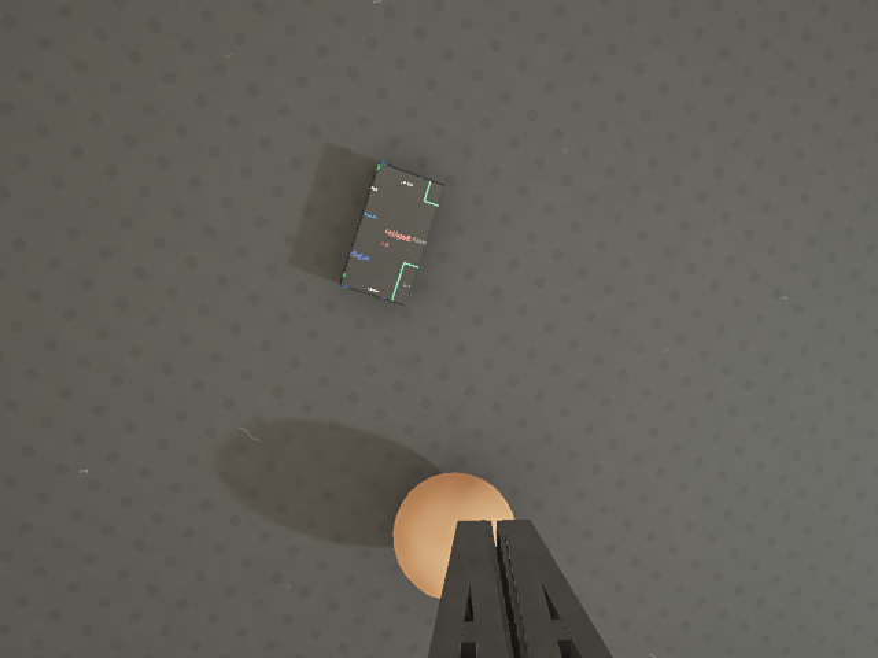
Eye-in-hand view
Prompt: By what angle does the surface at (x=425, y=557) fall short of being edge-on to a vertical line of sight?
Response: 53°

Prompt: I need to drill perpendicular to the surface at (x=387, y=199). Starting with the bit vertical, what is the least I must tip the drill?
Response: 0°

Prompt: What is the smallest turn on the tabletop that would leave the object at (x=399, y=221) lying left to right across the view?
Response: 72°

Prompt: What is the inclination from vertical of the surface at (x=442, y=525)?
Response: 52°

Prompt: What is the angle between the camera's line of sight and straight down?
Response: 12°

